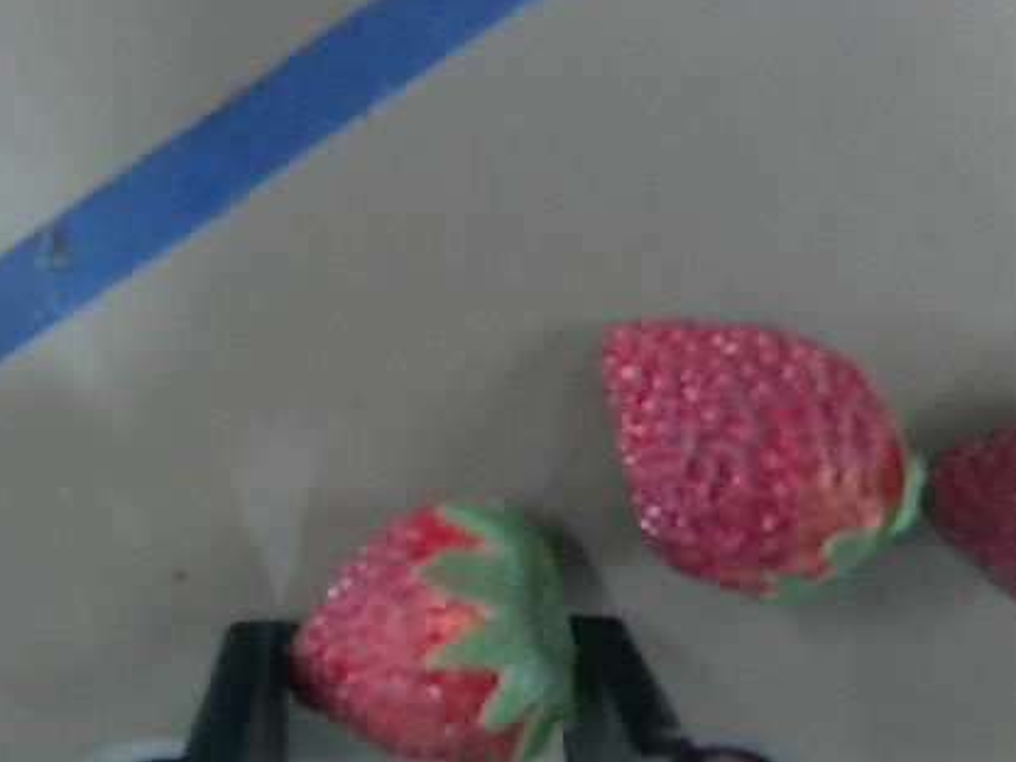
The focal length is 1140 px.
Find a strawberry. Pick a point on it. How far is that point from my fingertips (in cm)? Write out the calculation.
Where the fingertips would meet: pixel (430, 683), depth ≈ 15.9 cm
Strawberry: pixel (434, 648), depth ≈ 12.9 cm
Ahead = object depth - fingertip depth = 12.9 - 15.9 = -3.0 cm
Right of the fingertips ≈ -0.2 cm
Down from the fingertips ≈ -1.1 cm
Straight-line distance = √(ahead² + right² + down²) = √((-3.0)² + (-0.2)² + (-1.1)²) = 3.2 cm
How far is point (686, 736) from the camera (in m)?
0.12
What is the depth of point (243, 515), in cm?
14.4
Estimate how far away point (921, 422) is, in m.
0.16
